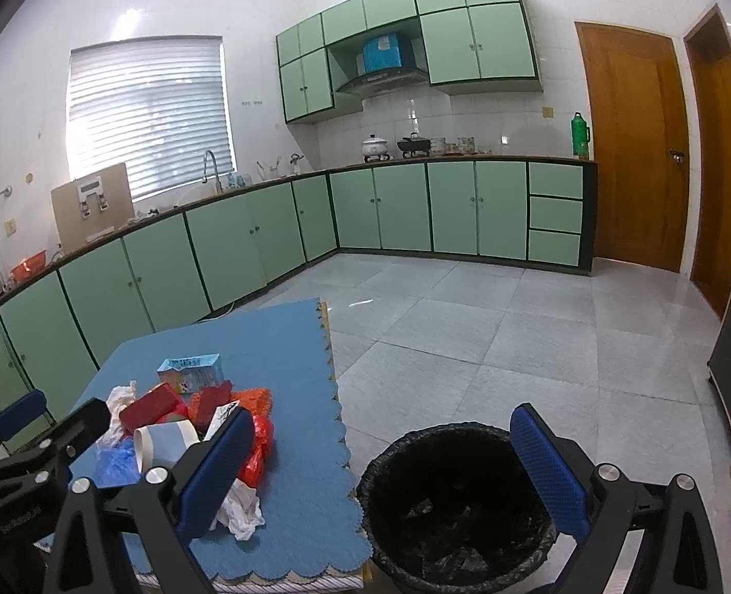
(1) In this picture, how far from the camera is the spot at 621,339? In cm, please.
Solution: Approx. 110.0 cm.
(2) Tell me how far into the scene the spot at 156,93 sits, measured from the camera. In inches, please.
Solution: Approx. 64.7 in.
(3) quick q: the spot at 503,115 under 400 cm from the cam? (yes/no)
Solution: Yes.
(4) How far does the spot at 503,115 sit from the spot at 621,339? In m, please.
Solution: Approx. 1.929 m.
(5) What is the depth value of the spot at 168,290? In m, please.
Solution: Approx. 1.644 m.
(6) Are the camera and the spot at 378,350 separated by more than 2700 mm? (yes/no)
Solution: No.
